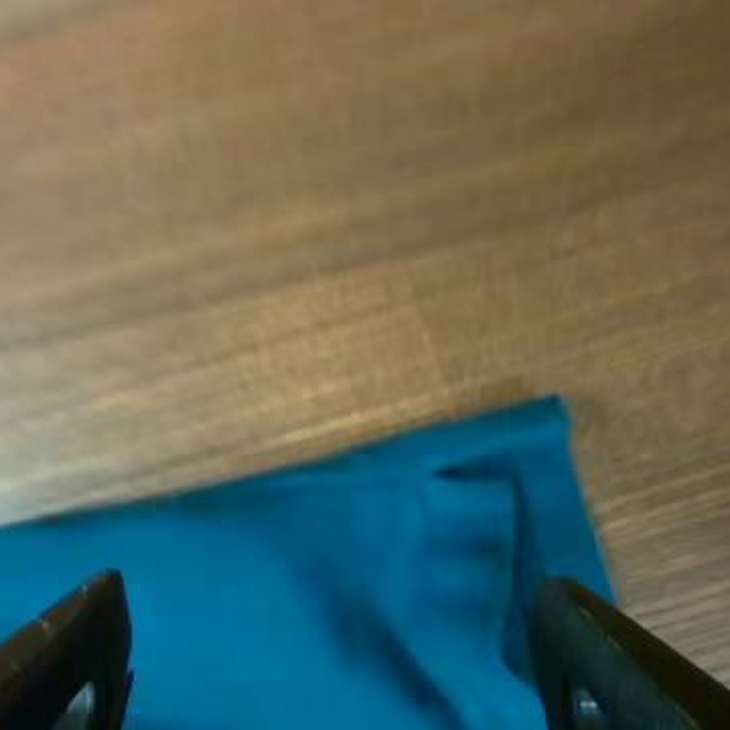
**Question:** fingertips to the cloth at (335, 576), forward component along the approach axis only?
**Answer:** Along where the gripper points, the separation between its tips and the cloth is 8 centimeters.

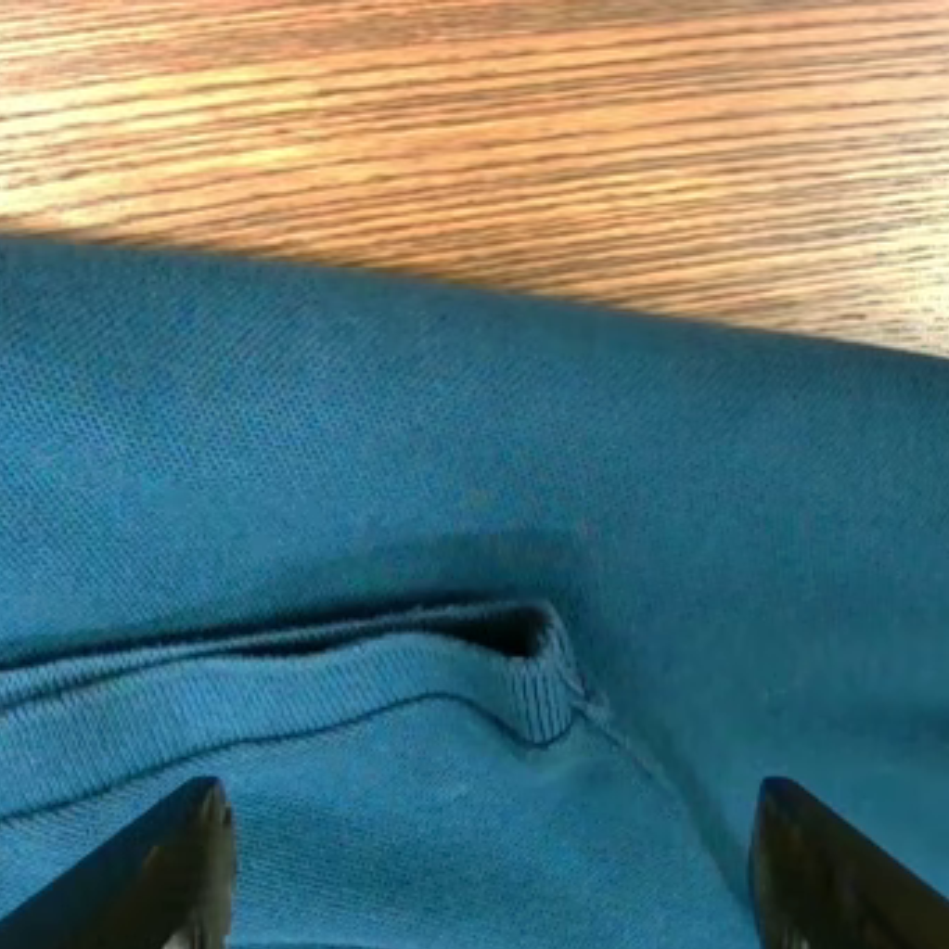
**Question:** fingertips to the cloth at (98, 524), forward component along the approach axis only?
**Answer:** Along where the gripper points, the separation between its tips and the cloth is 5 centimeters.

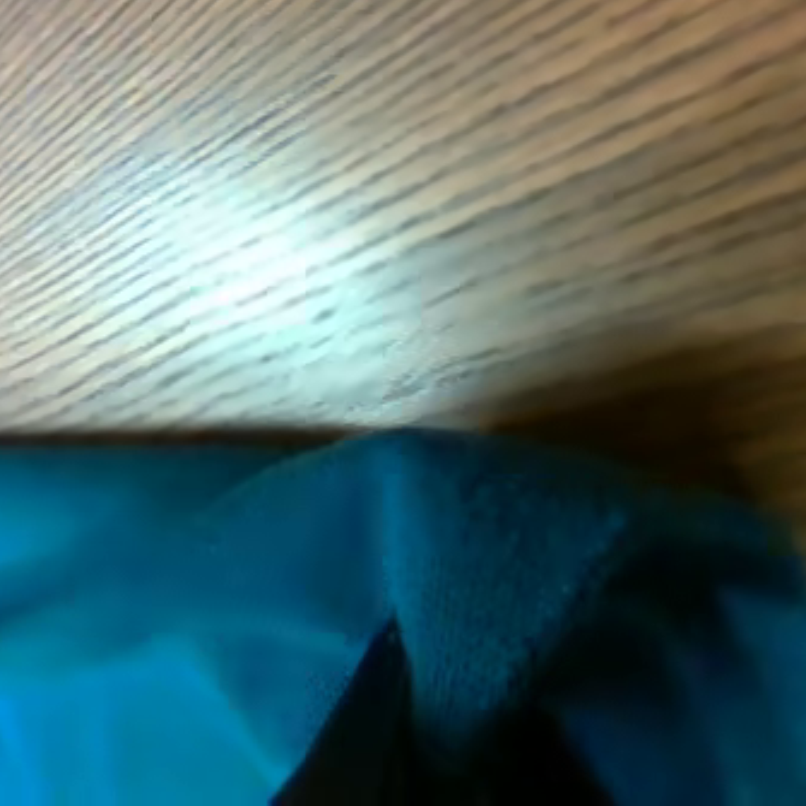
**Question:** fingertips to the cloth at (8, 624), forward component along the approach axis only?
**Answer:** Along where the gripper points, the separation between its tips and the cloth is 7 centimeters.

